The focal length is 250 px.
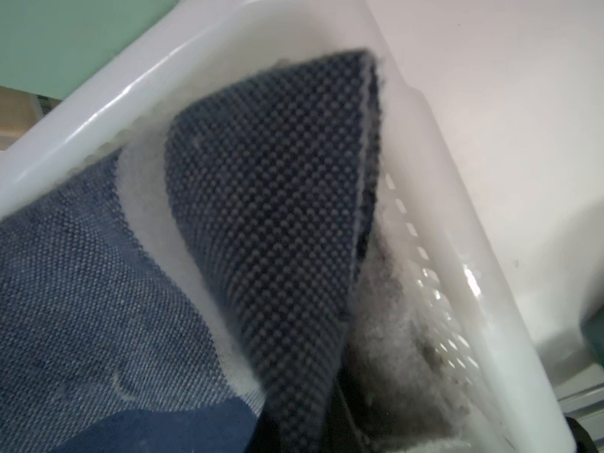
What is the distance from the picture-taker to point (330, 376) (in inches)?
2.54

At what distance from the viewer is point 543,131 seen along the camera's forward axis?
0.550ft

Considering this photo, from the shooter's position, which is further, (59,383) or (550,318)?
(550,318)

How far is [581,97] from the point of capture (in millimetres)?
161

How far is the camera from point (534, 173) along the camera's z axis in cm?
17.3

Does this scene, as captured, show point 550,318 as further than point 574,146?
Yes

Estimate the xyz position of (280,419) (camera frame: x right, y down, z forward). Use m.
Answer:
(-0.006, 0.045, 0.064)

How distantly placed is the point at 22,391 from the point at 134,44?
0.456ft

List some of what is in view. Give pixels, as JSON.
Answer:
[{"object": "raised scarf", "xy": [271, 196]}, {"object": "perforated basket wall", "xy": [427, 251]}]

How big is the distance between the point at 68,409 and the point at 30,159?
0.101 meters

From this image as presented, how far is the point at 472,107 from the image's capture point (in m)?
0.171

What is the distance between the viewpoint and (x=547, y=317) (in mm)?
191

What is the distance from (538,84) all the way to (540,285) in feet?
0.426

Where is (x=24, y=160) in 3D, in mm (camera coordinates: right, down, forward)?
(-113, -25, 102)

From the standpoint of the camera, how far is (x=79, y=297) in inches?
4.24

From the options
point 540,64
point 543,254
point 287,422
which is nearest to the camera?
point 287,422

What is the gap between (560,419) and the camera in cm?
9.8

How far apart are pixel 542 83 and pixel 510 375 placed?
0.171 m
